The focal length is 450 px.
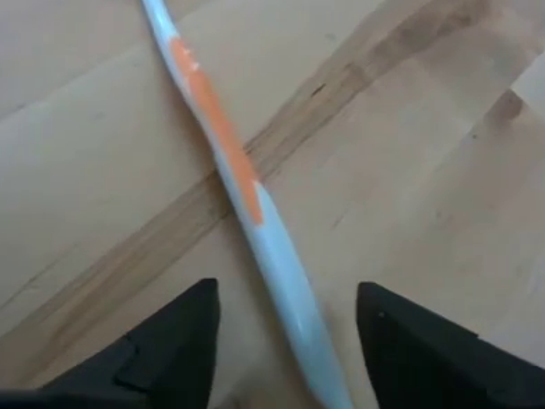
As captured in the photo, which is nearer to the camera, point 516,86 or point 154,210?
point 154,210

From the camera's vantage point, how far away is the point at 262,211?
4.15 inches

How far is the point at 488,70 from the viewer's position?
0.15 m

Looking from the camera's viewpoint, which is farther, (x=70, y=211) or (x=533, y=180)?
(x=533, y=180)

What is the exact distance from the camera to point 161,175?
0.10 m

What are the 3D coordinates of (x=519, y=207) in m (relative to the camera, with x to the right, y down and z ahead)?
(0.071, 0.001, 0.133)

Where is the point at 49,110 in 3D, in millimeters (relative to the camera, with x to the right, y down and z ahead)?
(-52, -22, 102)

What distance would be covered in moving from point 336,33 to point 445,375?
10.1cm

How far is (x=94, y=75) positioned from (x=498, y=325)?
12.0 centimetres

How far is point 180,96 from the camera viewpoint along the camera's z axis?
0.11 meters

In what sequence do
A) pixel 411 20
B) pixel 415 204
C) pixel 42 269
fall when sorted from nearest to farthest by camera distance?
pixel 42 269 < pixel 415 204 < pixel 411 20

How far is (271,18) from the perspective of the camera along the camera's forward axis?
13.0cm

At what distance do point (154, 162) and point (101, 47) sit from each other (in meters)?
0.03

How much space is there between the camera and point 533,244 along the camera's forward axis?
0.428 feet

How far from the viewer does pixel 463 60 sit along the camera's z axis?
0.15m

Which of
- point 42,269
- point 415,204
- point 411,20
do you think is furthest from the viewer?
point 411,20

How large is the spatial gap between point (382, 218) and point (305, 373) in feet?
0.15

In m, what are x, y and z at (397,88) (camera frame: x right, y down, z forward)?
(0.036, -0.034, 0.135)

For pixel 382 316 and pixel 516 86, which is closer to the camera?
pixel 382 316

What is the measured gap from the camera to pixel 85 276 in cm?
9.3

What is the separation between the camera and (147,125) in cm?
10.8
